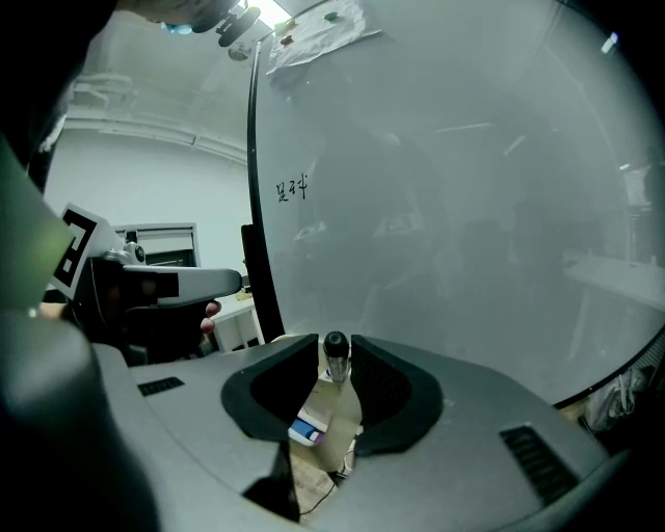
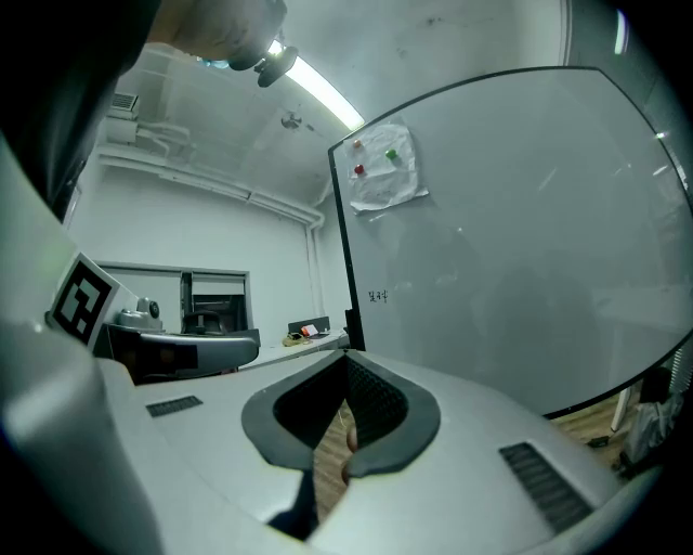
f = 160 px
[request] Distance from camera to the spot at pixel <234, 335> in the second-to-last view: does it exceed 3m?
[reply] No
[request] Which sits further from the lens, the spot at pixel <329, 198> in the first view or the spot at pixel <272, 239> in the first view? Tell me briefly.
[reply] Farther: the spot at pixel <272, 239> in the first view
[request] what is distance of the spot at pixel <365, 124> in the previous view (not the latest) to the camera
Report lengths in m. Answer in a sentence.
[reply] It's roughly 0.126m from the lens.
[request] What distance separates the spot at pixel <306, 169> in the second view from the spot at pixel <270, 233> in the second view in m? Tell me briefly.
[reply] About 1.365m.
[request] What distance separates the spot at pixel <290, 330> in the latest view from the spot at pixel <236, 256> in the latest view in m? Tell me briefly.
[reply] About 1.293m apart.
